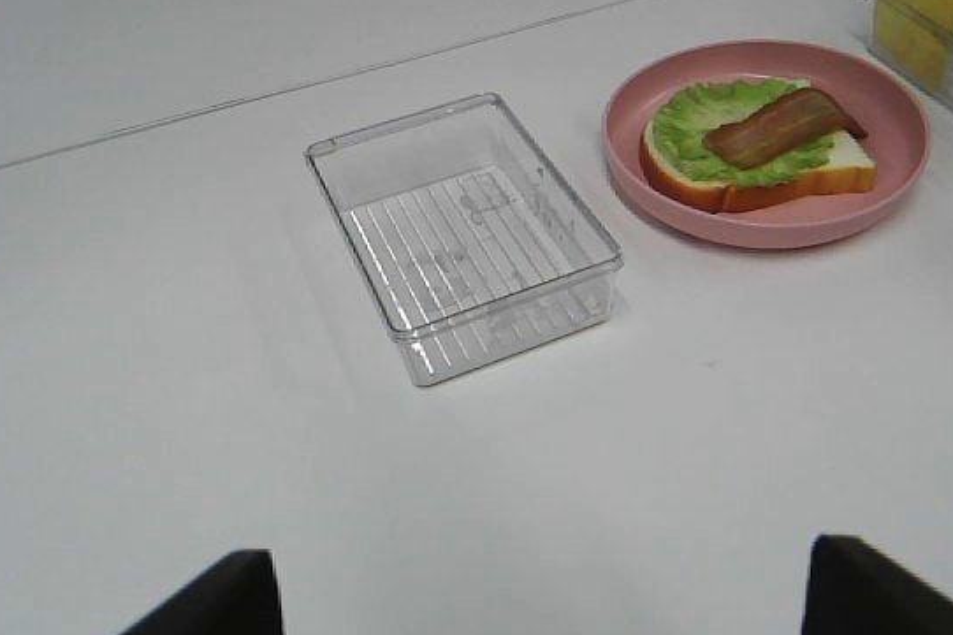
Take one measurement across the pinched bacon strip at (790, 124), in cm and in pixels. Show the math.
Real span ≈ 9.1 cm
Edge pixels: (709, 146), (843, 110)
Span in pixels = √((843 − 709)² + (146 − 110)²) = 139 px
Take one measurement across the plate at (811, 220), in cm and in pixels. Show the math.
Real span ≈ 20.4 cm
Edge pixels: (605, 144), (929, 144)
Span in pixels = 929 − 605 = 324 px
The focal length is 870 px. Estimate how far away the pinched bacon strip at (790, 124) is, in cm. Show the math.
Distance from the camera = focal length × real span ÷ span in pixels = 870 × 9.1 ÷ 139 = 57.0 cm
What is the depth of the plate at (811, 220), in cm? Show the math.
Distance from the camera = focal length × real span ÷ span in pixels = 870 × 20.4 ÷ 324 = 54.8 cm
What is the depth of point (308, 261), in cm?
54.9
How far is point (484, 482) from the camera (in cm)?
43.2
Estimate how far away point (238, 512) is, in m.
0.428
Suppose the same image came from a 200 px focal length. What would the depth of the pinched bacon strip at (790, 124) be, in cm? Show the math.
Distance from the camera = focal length × real span ÷ span in pixels = 200 × 9.1 ÷ 139 = 13.1 cm
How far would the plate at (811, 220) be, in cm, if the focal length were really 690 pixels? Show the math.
Distance from the camera = focal length × real span ÷ span in pixels = 690 × 20.4 ÷ 324 = 43.4 cm
